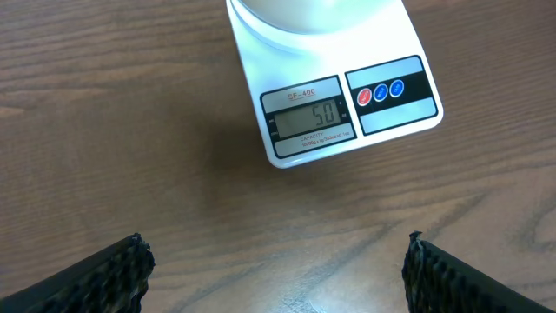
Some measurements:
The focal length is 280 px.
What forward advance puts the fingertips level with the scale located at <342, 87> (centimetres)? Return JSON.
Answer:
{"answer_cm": 16.2}
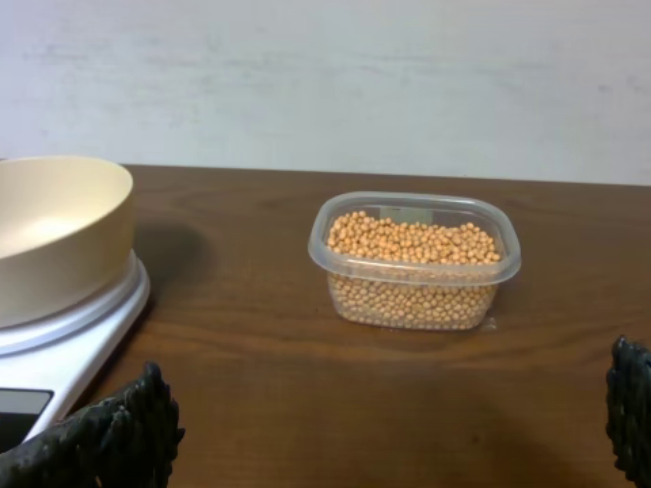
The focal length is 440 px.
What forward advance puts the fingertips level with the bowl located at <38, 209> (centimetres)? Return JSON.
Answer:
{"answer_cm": 27.1}
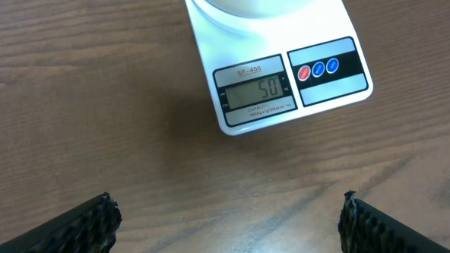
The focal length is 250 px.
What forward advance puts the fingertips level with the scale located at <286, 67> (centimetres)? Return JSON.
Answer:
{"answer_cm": 16.0}
